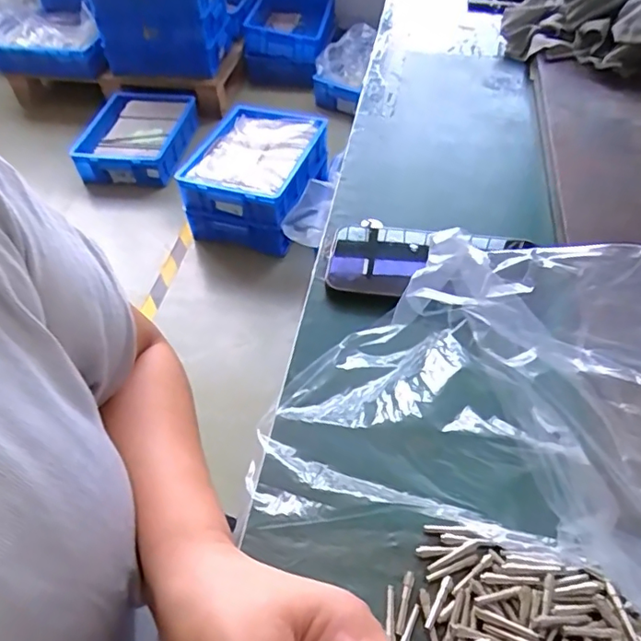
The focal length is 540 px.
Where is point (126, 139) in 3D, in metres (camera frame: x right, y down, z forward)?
(-0.687, -0.642, 1.932)

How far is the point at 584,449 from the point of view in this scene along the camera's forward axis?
25.1 cm

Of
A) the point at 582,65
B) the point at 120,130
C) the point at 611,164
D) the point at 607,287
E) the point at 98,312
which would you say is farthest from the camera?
the point at 120,130

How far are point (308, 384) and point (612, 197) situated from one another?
33.0 centimetres

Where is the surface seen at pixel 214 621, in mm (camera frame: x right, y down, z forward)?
(-40, 113, 205)

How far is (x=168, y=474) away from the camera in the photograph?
0.291 m

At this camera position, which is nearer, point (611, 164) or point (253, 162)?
point (611, 164)

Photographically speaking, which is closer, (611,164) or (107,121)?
(611,164)

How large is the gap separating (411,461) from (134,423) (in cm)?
16.2

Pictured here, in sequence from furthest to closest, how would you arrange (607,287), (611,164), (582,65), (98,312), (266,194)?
(266,194) > (582,65) > (611,164) > (98,312) > (607,287)

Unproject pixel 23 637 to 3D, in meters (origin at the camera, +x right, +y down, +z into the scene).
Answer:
(-0.106, 0.114, 0.195)

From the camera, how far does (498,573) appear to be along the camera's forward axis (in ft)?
0.908

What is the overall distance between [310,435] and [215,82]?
2.132 metres

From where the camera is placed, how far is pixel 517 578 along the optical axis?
27.4cm

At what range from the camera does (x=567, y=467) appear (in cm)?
25.5

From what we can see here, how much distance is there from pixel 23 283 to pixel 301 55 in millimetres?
2287

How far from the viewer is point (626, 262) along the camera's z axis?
25.9cm

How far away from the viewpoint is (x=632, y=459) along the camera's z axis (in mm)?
237

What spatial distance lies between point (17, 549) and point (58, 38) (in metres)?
2.482

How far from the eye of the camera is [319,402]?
1.108 ft

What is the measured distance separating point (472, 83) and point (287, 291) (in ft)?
3.023

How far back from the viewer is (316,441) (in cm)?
31.7

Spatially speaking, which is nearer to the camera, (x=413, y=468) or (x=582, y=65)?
(x=413, y=468)
